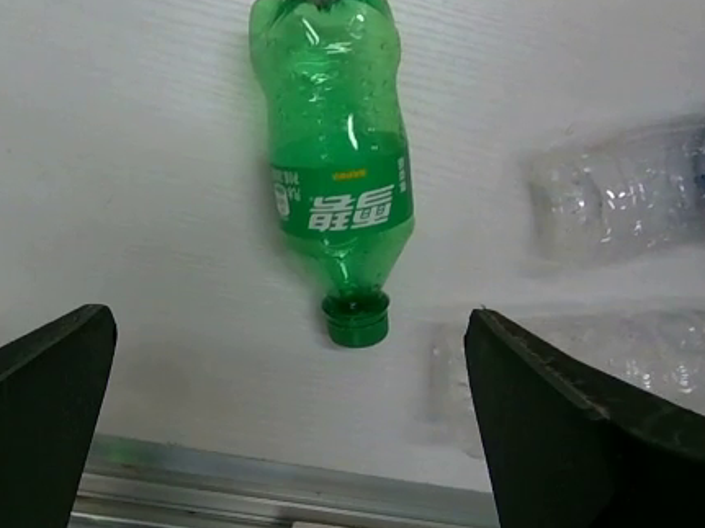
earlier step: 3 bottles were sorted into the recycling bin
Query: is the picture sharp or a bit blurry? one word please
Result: blurry
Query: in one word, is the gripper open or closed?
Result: open
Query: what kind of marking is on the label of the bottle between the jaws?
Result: it has big white characters printed on it.
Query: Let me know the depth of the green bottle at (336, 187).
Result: Around 25.5cm.
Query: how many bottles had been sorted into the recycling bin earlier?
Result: 3 bottles
